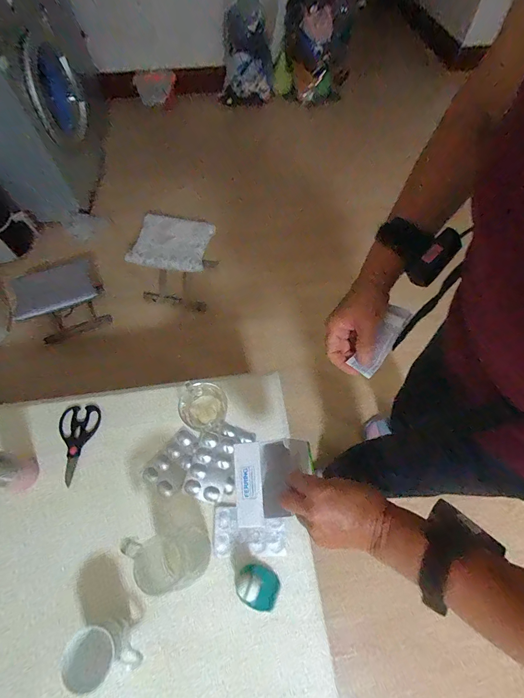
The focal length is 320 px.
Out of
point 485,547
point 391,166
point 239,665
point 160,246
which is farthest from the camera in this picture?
point 391,166

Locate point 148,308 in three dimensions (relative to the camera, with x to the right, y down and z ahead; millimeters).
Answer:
(-533, -188, 1504)

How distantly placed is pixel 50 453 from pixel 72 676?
1.313 feet

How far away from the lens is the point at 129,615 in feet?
1.945

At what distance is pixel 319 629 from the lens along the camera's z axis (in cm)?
61.1

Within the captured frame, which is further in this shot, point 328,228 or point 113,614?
point 328,228

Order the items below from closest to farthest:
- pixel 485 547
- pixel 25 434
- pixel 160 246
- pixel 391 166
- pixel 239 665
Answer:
pixel 485 547, pixel 239 665, pixel 25 434, pixel 160 246, pixel 391 166

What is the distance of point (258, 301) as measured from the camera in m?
1.652

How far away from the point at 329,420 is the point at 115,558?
0.860m

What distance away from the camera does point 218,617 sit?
605mm

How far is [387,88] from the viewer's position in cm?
122.4

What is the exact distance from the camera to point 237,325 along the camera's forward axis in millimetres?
1665

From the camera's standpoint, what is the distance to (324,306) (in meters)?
1.575

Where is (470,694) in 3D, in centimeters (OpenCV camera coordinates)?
(57.1, 94.8, 87.8)

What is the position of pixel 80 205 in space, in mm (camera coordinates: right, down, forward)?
(-906, -718, 1602)

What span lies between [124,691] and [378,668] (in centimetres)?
75.7

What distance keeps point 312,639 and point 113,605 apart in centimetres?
37.7

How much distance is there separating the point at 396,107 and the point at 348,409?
1.245 metres

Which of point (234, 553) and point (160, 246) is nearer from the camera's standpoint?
point (234, 553)

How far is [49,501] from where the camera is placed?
70.4 cm

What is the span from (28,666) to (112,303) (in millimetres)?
1186

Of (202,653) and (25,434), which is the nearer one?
(202,653)

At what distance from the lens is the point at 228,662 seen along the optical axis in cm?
57.2
